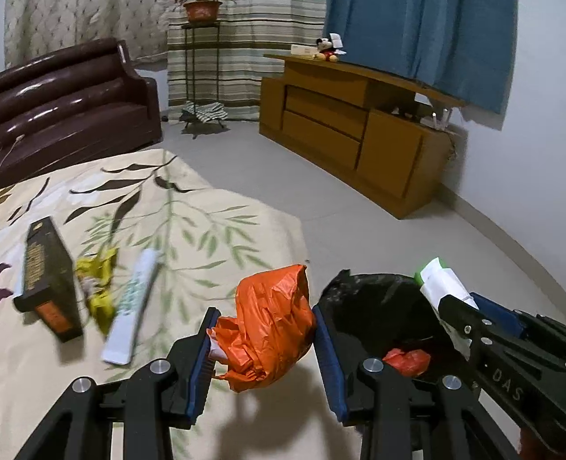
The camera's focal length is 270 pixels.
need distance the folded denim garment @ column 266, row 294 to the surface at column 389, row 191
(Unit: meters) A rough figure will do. Can't see any folded denim garment
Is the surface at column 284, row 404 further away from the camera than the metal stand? Nope
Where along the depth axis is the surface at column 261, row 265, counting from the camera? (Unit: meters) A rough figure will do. 0.22 m
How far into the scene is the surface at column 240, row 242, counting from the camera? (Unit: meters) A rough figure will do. 0.23 m
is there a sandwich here Nope
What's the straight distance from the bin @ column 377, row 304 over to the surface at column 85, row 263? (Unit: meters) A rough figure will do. 0.36 m
